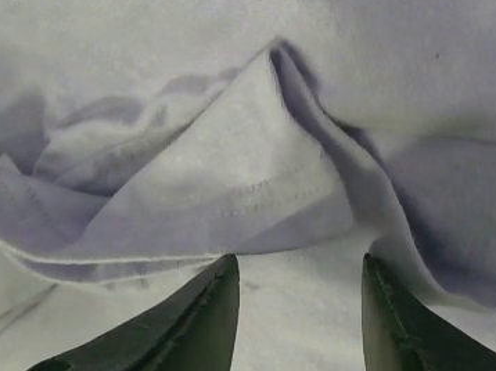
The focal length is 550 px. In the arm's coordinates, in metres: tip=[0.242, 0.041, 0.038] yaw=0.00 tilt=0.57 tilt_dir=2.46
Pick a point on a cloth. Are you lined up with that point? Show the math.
Cloth: pixel (470, 78)
Spot straight below the gripper: (315, 250)
Offset right in the image: about 0.037 m
Offset up in the image: about 0.056 m
Image right, in the arm's axes = (cos(yaw), sin(yaw)) = (cos(0.00), sin(0.00)) = (1.000, 0.000)
Image up, in the arm's axes = (-sin(yaw), cos(yaw)) = (0.000, 1.000)
Move = offset right * image right + offset up * image up = 0.037 * (1.000, 0.000) + 0.056 * (0.000, 1.000) = (0.037, 0.056) m
Goal = tip + move = (0.242, 0.041) + (0.037, 0.056) = (0.279, 0.097) m
Length of the move = sqrt(0.037^2 + 0.056^2) = 0.067 m
Lined up (within 0.02 m)? 0.067 >= 0.02, so no
